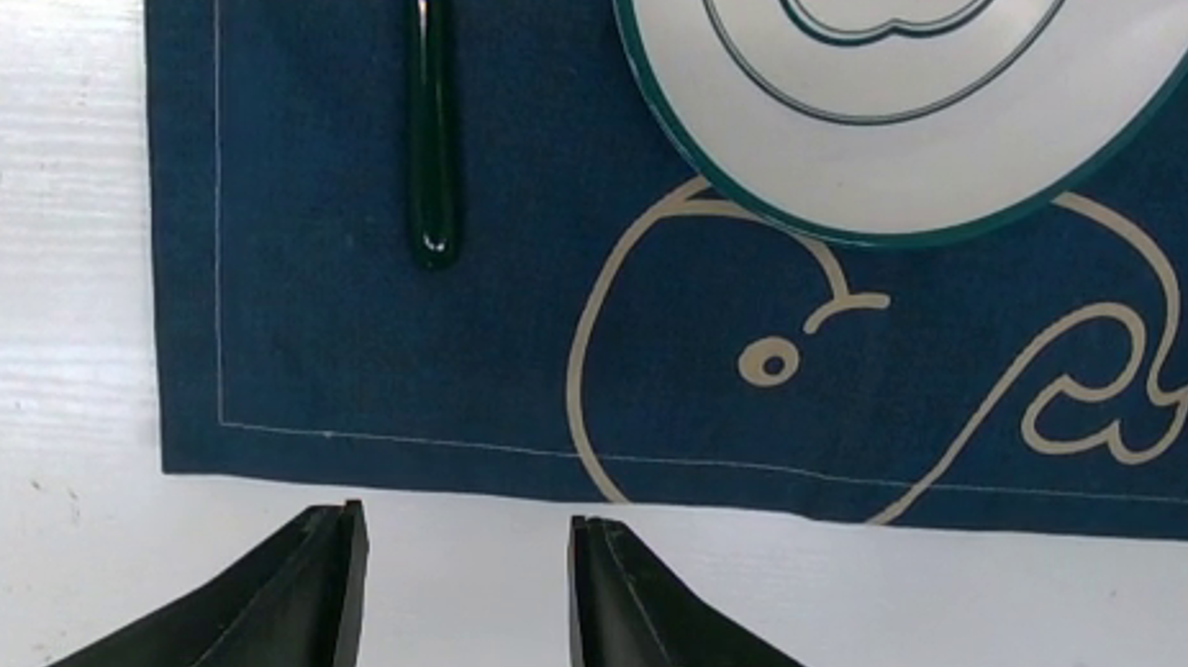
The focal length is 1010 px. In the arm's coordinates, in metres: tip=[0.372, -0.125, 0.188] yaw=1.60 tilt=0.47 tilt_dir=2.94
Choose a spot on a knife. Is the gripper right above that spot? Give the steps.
Knife: at (434, 175)
Where the gripper would land: (418, 247)
Offset right in the picture ≈ 0.006 m
Offset up in the picture ≈ 0.022 m
Picture right, in the arm's axes = (cos(yaw), sin(yaw)) = (cos(1.60), sin(1.60)) = (-0.029, 1.000)
Picture up, in the arm's axes = (-sin(yaw), cos(yaw)) = (-1.000, -0.029)
Move = offset right * picture right + offset up * picture up = 0.006 * (-0.029, 1.000) + 0.022 * (-1.000, -0.029) = (-0.022, 0.005) m
Goal = tip + move = (0.372, -0.125) + (-0.022, 0.005) = (0.350, -0.120) m
Length of the move = sqrt((-0.022)^2 + 0.005^2) = 0.023 m
Lined up (within 0.02 m)? 0.023 >= 0.02, so no
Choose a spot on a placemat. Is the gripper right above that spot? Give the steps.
Placemat: at (635, 342)
Where the gripper would land: (418, 247)
Offset right in the picture ≈ 0.069 m
Offset up in the picture ≈ -0.034 m
Picture right, in the arm's axes = (cos(yaw), sin(yaw)) = (cos(1.60), sin(1.60)) = (-0.029, 1.000)
Picture up, in the arm's axes = (-sin(yaw), cos(yaw)) = (-1.000, -0.029)
Move = offset right * picture right + offset up * picture up = 0.069 * (-0.029, 1.000) + (-0.034) * (-1.000, -0.029) = (0.032, 0.070) m
Goal = tip + move = (0.372, -0.125) + (0.032, 0.070) = (0.404, -0.055) m
Length of the move = sqrt(0.032^2 + 0.070^2) = 0.077 m
Lined up (within 0.02 m)? 0.077 >= 0.02, so no
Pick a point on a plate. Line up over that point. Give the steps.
Plate: at (901, 14)
Where the gripper would land: (418, 247)
Offset right in the picture ≈ 0.140 m
Offset up in the picture ≈ 0.065 m
Picture right, in the arm's axes = (cos(yaw), sin(yaw)) = (cos(1.60), sin(1.60)) = (-0.029, 1.000)
Picture up, in the arm's axes = (-sin(yaw), cos(yaw)) = (-1.000, -0.029)
Move = offset right * picture right + offset up * picture up = 0.140 * (-0.029, 1.000) + 0.065 * (-1.000, -0.029) = (-0.069, 0.138) m
Goal = tip + move = (0.372, -0.125) + (-0.069, 0.138) = (0.303, 0.013) m
Length of the move = sqrt((-0.069)^2 + 0.138^2) = 0.154 m
Lined up before the move (within 0.02 m)? 0.154 >= 0.02, so no
